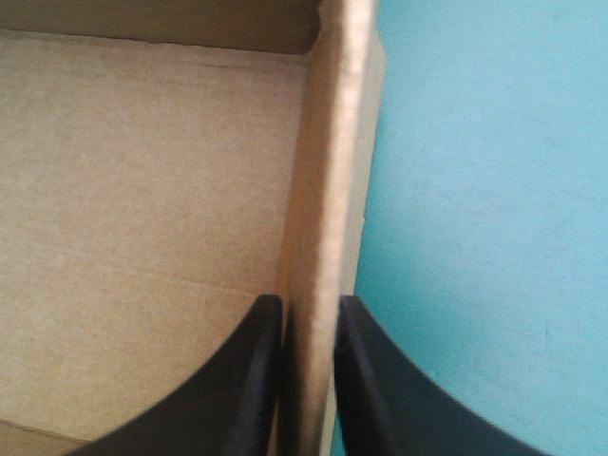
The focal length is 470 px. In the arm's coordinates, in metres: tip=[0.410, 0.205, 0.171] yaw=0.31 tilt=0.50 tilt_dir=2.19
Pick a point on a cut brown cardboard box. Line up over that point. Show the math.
Cut brown cardboard box: pixel (182, 180)
Spot straight below the gripper: (308, 329)
Offset right in the picture ≈ -0.066 m
Offset up in the picture ≈ 0.050 m
Picture right, in the arm's axes = (cos(yaw), sin(yaw)) = (cos(0.31), sin(0.31)) = (0.952, 0.305)
Picture up, in the arm's axes = (-sin(yaw), cos(yaw)) = (-0.305, 0.952)
Move = offset right * picture right + offset up * picture up = -0.066 * (0.952, 0.305) + 0.050 * (-0.305, 0.952) = (-0.078, 0.027) m
Goal = tip + move = (0.410, 0.205) + (-0.078, 0.027) = (0.332, 0.232) m
Length of the move = sqrt((-0.078)^2 + 0.027^2) = 0.083 m
Lined up to begin with (within 0.02 m)? 0.083 >= 0.02, so no
